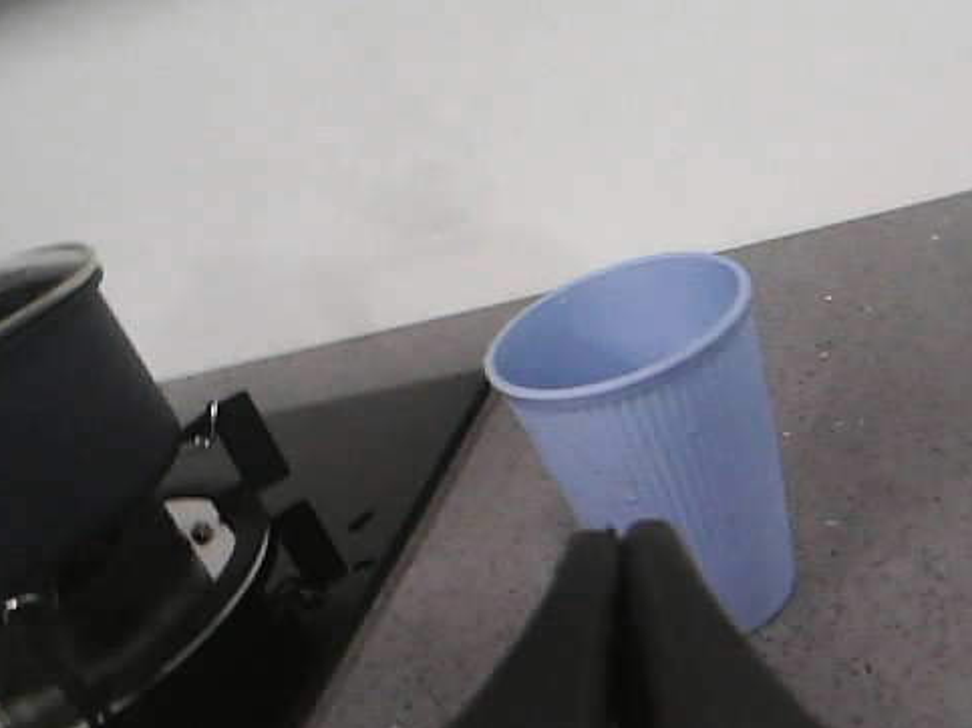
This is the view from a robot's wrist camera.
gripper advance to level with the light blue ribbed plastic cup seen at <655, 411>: 0.14 m.
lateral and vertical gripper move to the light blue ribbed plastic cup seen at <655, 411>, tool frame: 0.01 m right, 0.04 m down.
